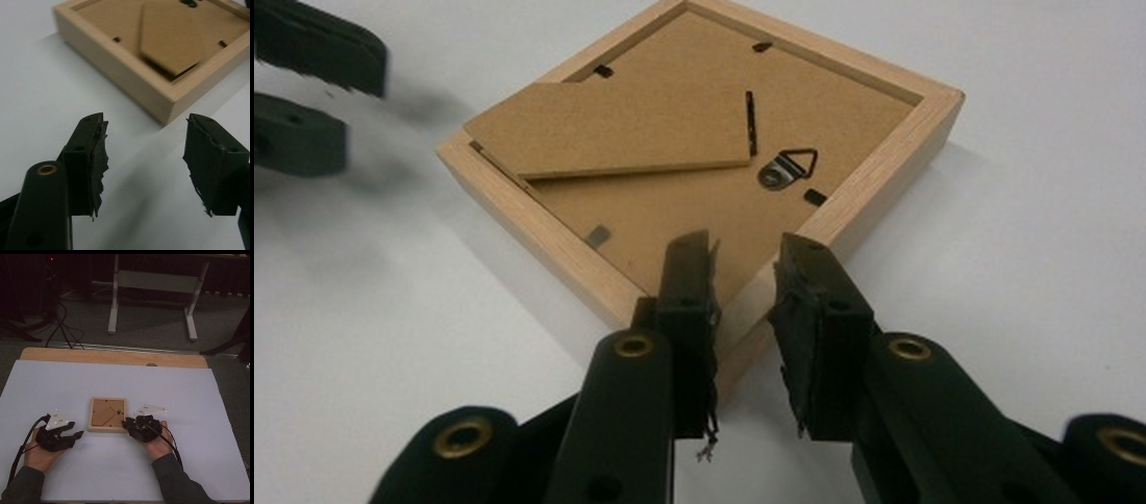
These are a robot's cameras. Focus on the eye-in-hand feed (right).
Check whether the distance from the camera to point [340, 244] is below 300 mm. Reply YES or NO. YES.
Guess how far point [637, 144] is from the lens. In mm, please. 132
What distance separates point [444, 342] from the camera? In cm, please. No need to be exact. 15
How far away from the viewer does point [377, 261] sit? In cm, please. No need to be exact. 17
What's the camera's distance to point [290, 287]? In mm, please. 165
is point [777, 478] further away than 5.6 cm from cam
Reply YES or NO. YES.
